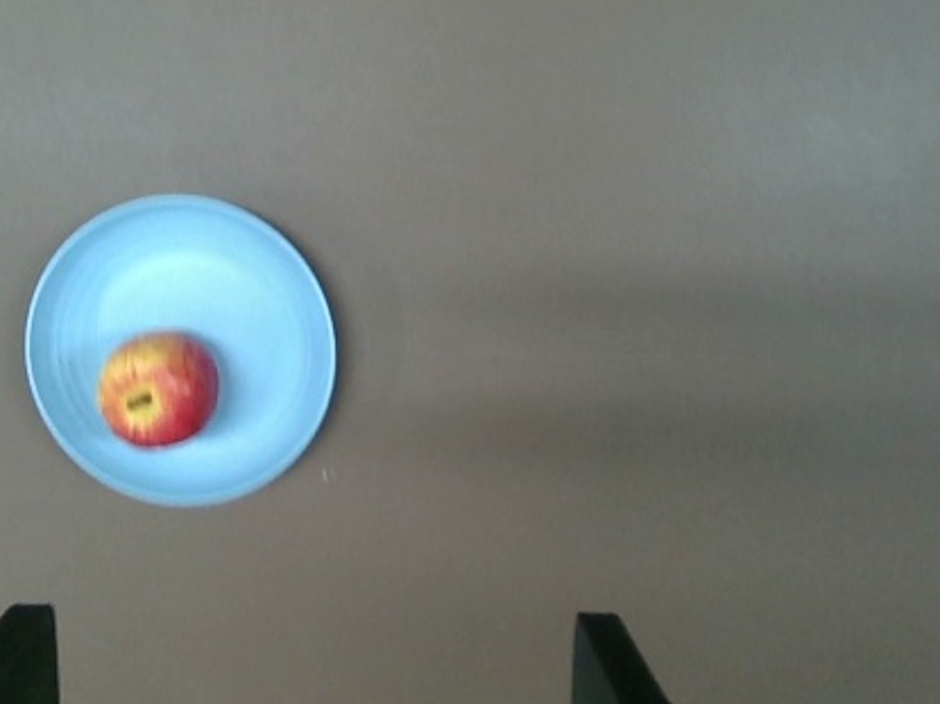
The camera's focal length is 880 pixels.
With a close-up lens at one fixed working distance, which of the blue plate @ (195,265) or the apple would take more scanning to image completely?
the blue plate

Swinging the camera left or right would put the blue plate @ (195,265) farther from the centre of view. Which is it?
right

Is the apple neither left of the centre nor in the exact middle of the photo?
no

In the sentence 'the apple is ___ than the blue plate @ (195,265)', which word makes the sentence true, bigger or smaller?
smaller

